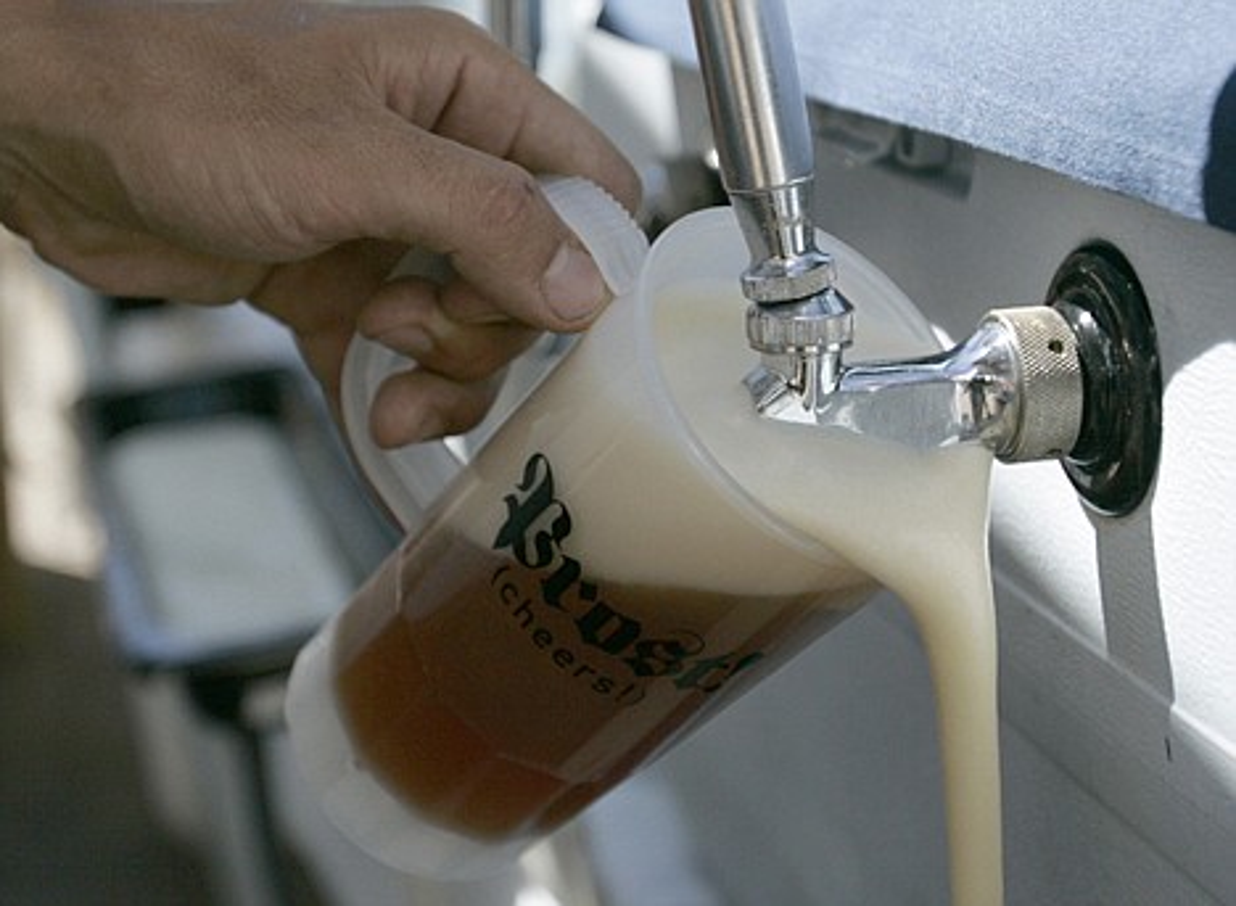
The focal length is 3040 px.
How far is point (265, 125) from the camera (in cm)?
65.7
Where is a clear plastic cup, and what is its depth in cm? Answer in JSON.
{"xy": [558, 592], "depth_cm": 58.7}
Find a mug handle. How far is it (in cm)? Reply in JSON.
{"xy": [455, 453], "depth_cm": 74.8}
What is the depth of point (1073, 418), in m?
0.575
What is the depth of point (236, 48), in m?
0.668
